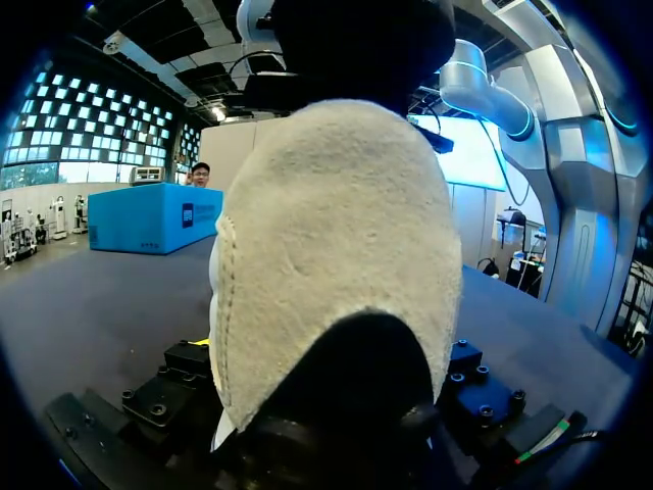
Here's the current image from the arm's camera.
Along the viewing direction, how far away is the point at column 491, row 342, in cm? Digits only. 13.8
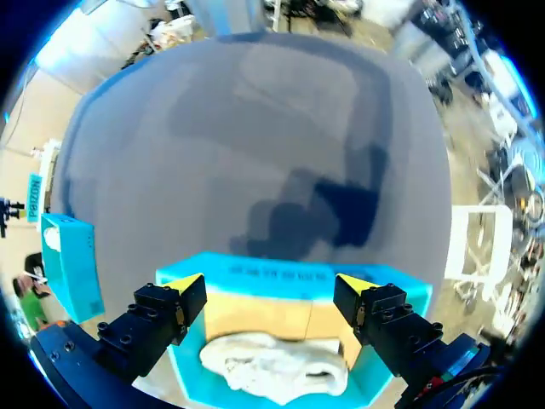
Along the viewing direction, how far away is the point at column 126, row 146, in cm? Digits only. 34.5
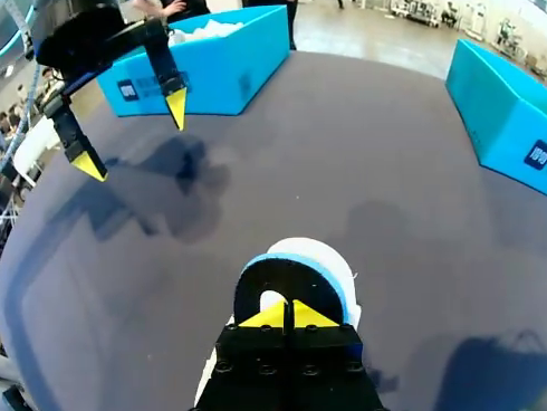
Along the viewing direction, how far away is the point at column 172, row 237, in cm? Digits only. 25.6
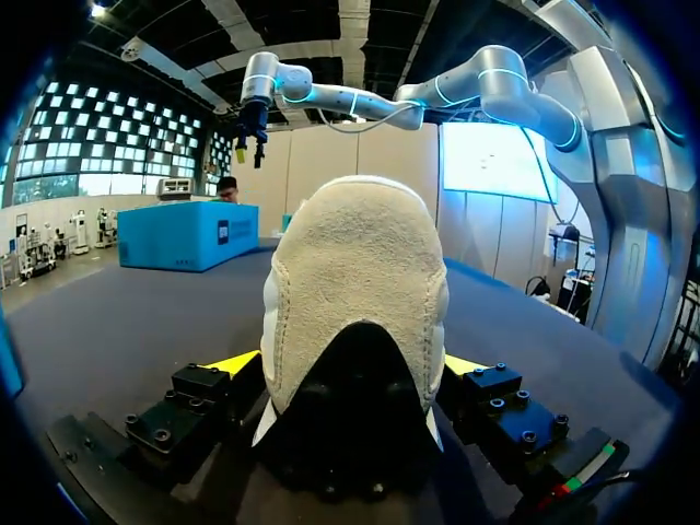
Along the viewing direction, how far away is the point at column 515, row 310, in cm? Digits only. 28.3
